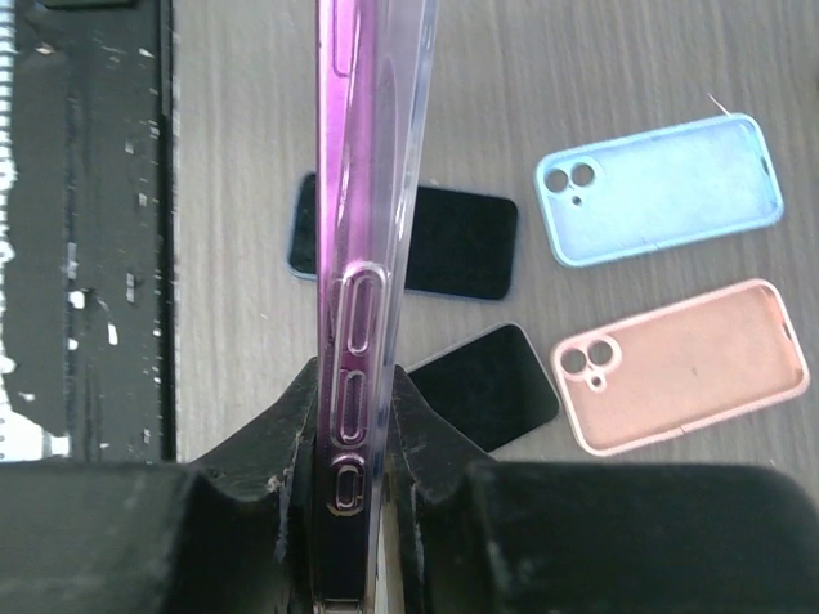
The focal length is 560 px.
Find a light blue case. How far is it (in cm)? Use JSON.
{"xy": [683, 187], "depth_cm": 36.7}
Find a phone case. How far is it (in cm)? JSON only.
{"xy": [698, 361], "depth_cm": 35.5}
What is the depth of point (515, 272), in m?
0.36
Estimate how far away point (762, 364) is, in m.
0.35
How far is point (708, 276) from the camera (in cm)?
36.3
